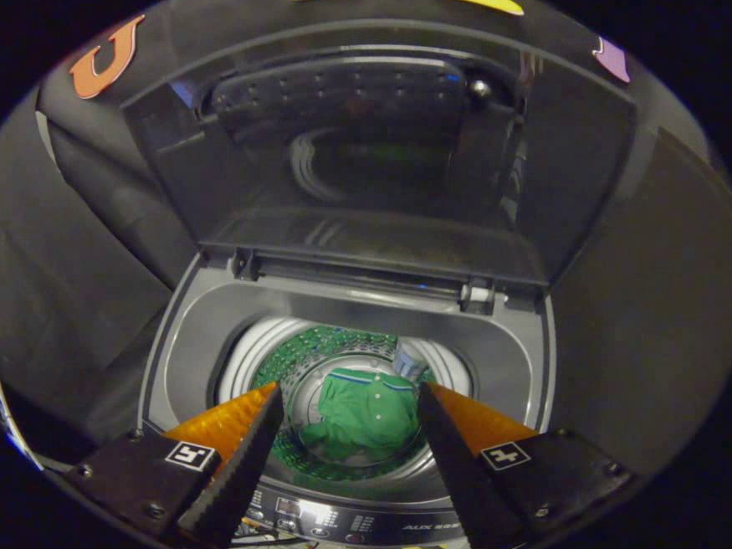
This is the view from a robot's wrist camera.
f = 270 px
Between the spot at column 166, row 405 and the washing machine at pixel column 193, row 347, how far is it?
About 8.2 cm apart.

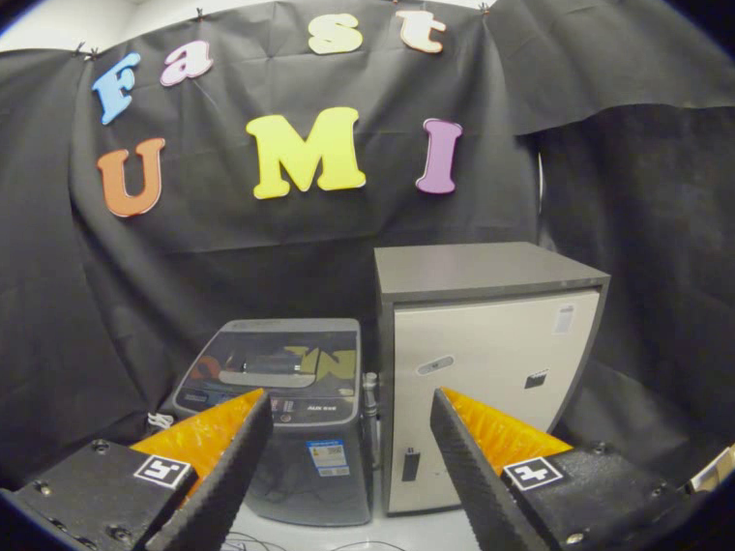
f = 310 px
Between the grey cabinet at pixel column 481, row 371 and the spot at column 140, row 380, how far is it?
About 136.1 cm apart.

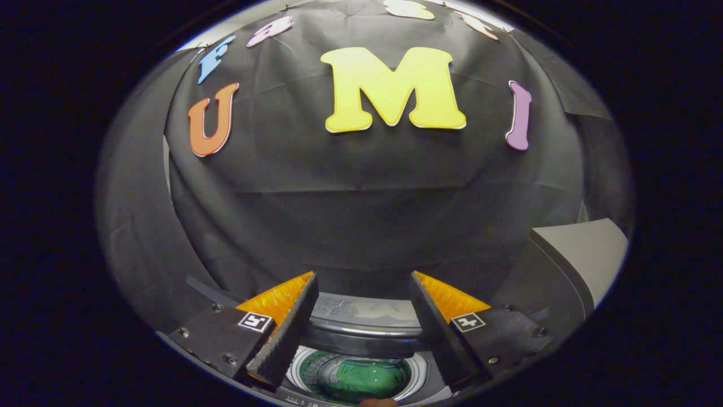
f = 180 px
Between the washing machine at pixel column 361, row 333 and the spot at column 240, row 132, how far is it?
About 67.4 cm apart.

